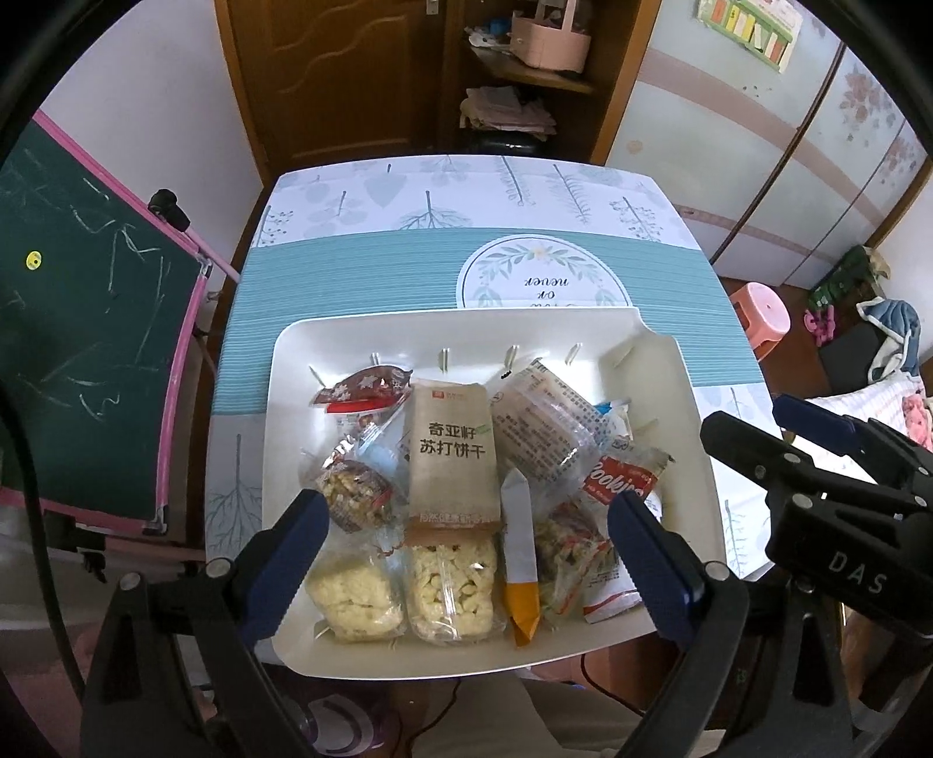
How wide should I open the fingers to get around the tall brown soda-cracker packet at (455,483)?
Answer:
5.7 centimeters.
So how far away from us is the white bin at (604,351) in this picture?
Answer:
31.0 centimeters.
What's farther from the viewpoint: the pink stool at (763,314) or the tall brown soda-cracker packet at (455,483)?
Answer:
The pink stool.
